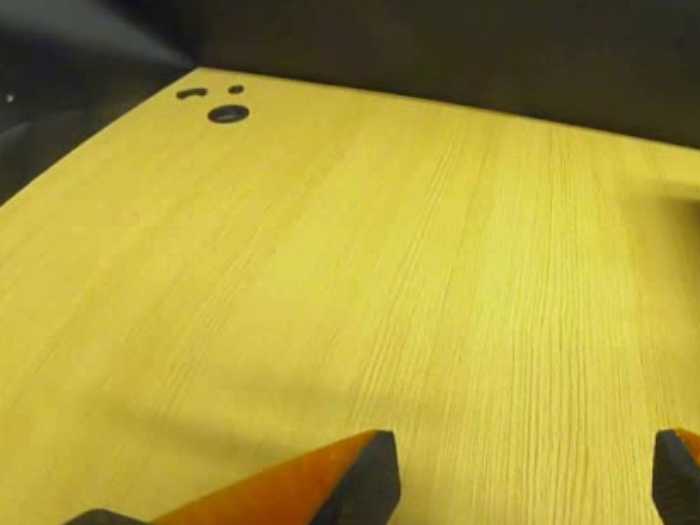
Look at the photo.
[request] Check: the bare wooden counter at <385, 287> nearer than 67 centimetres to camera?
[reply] Yes
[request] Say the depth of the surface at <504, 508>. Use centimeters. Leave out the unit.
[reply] 29.3
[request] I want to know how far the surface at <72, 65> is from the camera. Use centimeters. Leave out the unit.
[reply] 71.6
